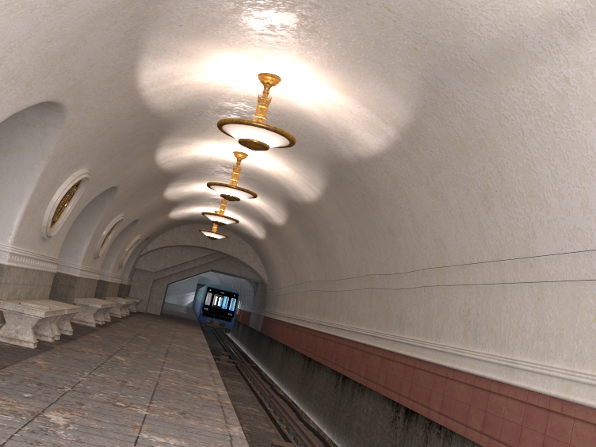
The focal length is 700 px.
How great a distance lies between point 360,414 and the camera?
1203 cm

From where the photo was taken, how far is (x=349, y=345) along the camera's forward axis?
1350cm

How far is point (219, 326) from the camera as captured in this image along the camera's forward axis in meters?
42.0

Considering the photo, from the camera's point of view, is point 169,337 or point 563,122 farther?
point 169,337

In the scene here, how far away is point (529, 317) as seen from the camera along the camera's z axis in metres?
6.77

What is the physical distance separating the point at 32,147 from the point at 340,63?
3934 mm

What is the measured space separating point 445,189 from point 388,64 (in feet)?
5.88

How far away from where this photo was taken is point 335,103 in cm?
899

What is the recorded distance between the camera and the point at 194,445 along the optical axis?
5.36 metres

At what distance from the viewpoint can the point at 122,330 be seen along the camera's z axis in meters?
15.6

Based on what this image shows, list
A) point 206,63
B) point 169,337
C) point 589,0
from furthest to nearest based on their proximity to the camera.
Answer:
point 169,337 > point 206,63 > point 589,0

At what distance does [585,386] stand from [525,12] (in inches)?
115

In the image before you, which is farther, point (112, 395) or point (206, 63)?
point (206, 63)

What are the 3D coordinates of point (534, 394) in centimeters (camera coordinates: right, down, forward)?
(213, 154, 643)

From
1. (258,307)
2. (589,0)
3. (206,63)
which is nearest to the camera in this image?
(589,0)

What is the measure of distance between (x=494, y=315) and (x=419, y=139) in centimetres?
213

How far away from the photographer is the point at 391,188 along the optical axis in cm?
990

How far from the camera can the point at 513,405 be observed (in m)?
6.76

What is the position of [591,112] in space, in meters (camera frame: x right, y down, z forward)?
(2.13, -0.80, 5.26)

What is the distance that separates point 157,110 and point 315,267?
27.4 feet

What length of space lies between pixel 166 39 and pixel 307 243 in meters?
10.3

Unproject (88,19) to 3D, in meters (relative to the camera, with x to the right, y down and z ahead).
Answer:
(-1.86, -1.81, 6.20)

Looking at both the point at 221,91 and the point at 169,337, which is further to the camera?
the point at 169,337
